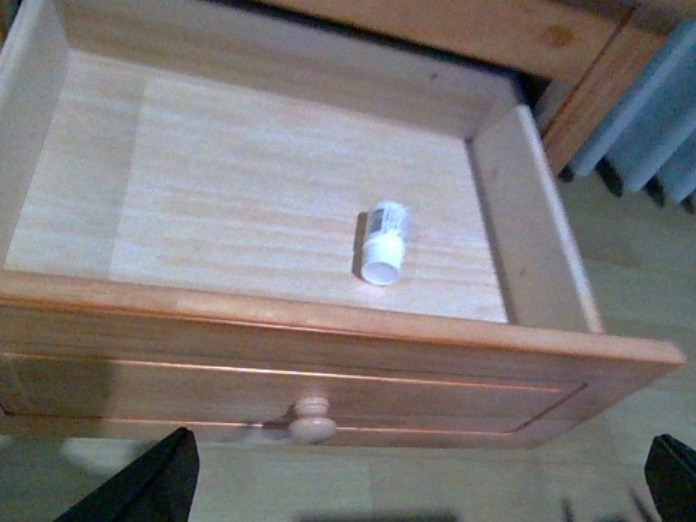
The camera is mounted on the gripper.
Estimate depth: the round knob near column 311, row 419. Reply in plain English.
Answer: In this image, the depth of the round knob near column 311, row 419 is roughly 31.2 centimetres.
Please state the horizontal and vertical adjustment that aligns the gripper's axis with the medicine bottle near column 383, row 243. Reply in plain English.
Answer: To center the medicine bottle near column 383, row 243 on the tool axis, the gripper moves 0.2 centimetres to the right and 7.5 centimetres down.
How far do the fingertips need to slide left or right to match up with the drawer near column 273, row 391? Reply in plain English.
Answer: To be in line with the drawer near column 273, row 391, the fingertips should slide 5.8 centimetres to the left.
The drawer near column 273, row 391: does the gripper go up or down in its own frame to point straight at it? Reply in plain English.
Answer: In the gripper's own frame, pointing straight at the drawer near column 273, row 391 requires the gripper to move down.
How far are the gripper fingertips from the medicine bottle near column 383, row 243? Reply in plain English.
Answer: Distance from the claw tips to the medicine bottle near column 383, row 243 is estimated at 31.2 centimetres.
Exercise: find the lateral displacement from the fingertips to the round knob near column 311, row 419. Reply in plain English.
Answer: To line the gripper up with the round knob near column 311, row 419, it needs to move 4.1 centimetres to the left.
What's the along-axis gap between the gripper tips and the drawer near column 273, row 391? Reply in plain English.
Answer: Along where the gripper points, the separation between its tips and the drawer near column 273, row 391 is 15.9 centimetres.
